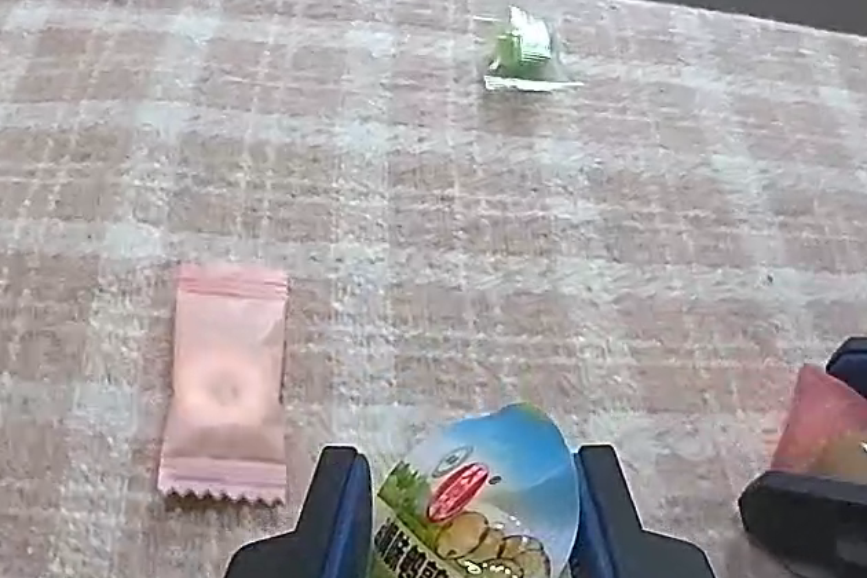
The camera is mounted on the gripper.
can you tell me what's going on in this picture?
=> a dark gripper is around a colorful printed packet, with a pink packet, a small green-wrapped item and a partly visible reddish packet nearby on a checked cloth.
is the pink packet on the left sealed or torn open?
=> it looks sealed.
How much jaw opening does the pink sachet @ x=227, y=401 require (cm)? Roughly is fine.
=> Roughly 2 cm.
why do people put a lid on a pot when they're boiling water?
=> it keeps the heat in so the water boils faster.
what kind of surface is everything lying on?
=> it's all on a fabric surface with a checked pattern in pale pink and white.
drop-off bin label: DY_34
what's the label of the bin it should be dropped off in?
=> the bin label is DY_34.
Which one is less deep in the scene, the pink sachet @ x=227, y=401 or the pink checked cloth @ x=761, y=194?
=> the pink sachet
